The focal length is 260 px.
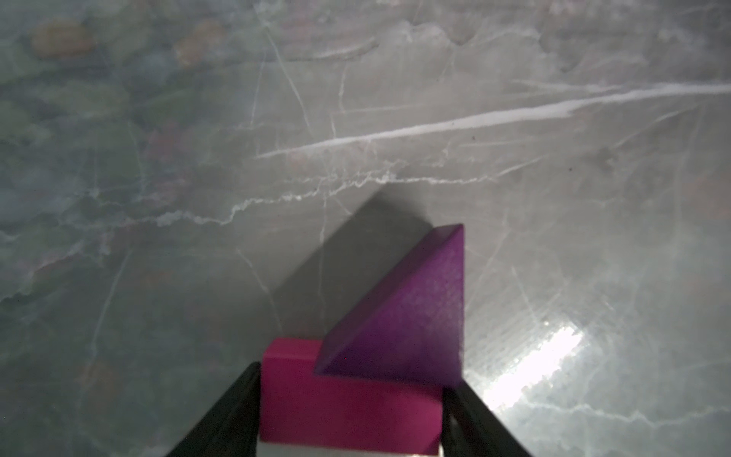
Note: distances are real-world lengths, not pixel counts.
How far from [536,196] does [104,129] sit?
16.6 cm

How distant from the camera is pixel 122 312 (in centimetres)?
9.9

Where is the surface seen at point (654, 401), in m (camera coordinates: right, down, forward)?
(0.104, 0.056, 0.089)

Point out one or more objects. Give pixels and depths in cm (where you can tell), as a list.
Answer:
- magenta block (348, 407): 7.9 cm
- purple triangle (407, 317)

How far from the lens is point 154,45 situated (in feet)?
0.33

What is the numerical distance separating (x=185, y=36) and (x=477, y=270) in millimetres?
139

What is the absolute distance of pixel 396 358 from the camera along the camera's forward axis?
0.07 metres

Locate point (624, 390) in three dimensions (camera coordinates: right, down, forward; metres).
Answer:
(0.094, 0.053, 0.089)

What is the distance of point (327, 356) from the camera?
0.08 metres

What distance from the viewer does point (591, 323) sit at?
0.09m

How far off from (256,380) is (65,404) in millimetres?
85

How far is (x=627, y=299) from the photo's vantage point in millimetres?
90

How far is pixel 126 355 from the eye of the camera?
0.323 ft

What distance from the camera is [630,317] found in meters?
0.09

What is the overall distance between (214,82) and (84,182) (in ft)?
0.21
